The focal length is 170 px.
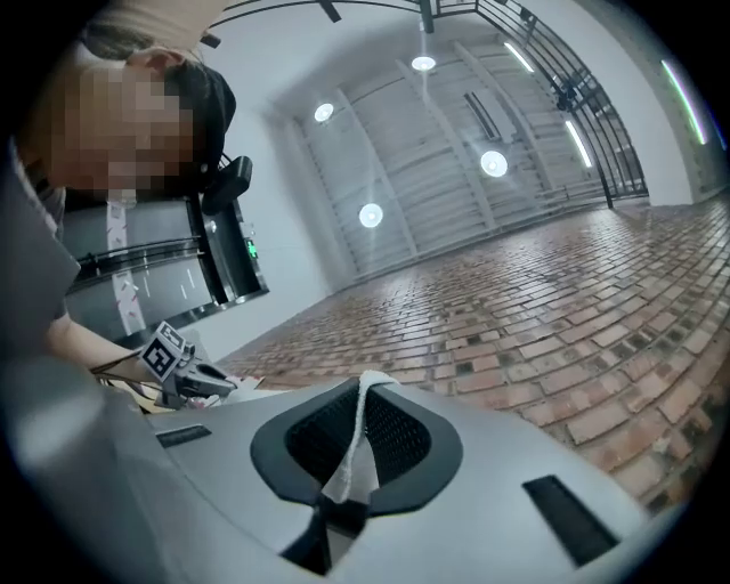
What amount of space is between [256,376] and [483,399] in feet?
3.455

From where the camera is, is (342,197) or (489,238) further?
(342,197)

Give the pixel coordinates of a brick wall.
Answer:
[546, 332]

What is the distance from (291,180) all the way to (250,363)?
14.466 ft

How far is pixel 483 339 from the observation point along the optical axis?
0.467 meters

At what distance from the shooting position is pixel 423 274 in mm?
1951

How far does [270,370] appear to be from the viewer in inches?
33.71

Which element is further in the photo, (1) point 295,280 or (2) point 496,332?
(1) point 295,280

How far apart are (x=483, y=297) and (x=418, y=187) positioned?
4066 mm

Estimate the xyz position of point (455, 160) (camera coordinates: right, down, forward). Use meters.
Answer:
(2.184, -3.156, 3.330)

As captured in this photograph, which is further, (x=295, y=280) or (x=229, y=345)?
(x=295, y=280)

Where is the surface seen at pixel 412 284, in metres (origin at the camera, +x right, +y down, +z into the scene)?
(0.452, -0.047, 1.648)

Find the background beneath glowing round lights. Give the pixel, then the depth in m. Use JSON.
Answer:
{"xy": [494, 163], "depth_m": 2.345}

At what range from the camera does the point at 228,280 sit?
2.055 metres

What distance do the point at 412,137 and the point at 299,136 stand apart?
11.699 feet

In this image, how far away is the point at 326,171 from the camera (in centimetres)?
442.9

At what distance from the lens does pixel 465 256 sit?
2042 millimetres

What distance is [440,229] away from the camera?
3874mm

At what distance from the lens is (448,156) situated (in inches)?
132.45
